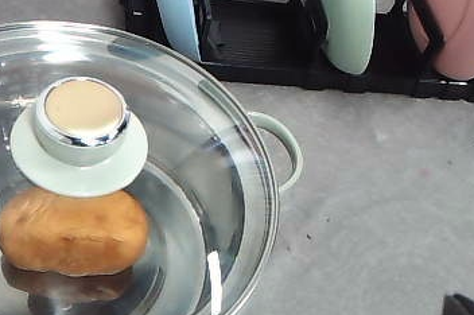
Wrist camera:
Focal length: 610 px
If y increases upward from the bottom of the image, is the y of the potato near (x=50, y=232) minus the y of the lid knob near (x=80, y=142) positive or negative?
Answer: negative
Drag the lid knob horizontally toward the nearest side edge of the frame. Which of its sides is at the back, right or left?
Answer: right
